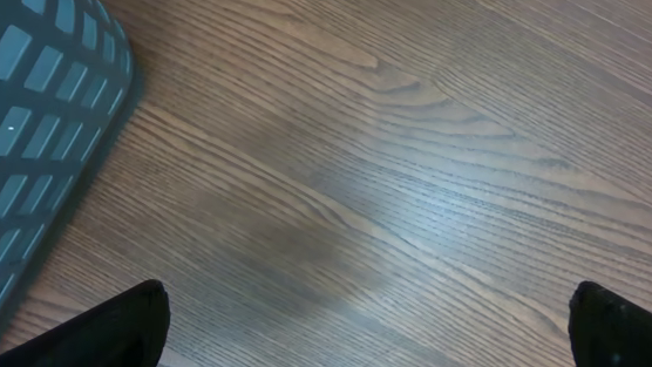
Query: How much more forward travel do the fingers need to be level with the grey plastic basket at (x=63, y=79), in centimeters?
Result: 13.1 centimeters in the pointing direction.
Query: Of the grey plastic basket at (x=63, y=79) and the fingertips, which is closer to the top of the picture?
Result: The grey plastic basket at (x=63, y=79) is nearer the top of the picture than the fingertips.
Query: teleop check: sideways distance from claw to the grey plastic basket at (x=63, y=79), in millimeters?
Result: Looks like 161 millimeters to the left.
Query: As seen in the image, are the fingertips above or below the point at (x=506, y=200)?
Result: The fingertips appear below the point at (x=506, y=200) in the image.
